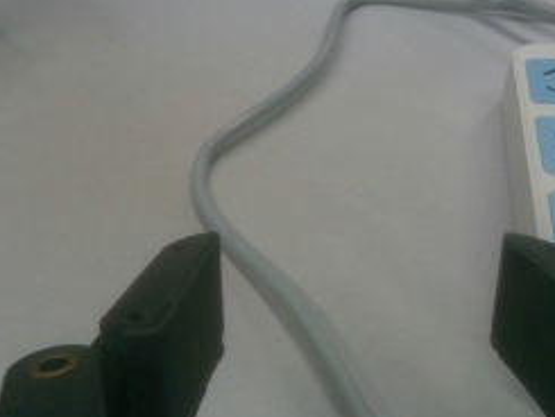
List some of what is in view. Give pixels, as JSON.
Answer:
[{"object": "cable", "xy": [291, 291]}]

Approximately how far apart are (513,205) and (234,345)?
0.406ft

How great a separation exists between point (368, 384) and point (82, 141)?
0.652ft

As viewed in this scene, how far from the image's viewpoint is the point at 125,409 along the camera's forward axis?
0.236 feet

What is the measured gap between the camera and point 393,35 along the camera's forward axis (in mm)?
302

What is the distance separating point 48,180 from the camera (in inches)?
10.15

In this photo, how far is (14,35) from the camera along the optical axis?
0.36 metres

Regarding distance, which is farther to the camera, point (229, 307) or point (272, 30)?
point (272, 30)

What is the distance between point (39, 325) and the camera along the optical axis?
202 mm

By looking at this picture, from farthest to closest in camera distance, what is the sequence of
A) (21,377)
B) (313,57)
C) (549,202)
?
(313,57) → (549,202) → (21,377)

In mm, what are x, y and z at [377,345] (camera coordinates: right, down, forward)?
(36, 50, 174)

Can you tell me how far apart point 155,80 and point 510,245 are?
0.835ft

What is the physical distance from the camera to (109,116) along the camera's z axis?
28.6 cm

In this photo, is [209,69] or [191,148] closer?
[191,148]

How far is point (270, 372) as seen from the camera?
17.4 cm

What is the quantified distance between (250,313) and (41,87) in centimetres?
21.4

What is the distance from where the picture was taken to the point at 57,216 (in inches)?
9.46

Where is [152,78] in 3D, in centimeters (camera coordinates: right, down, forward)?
(-7.4, -7.8, 30.6)
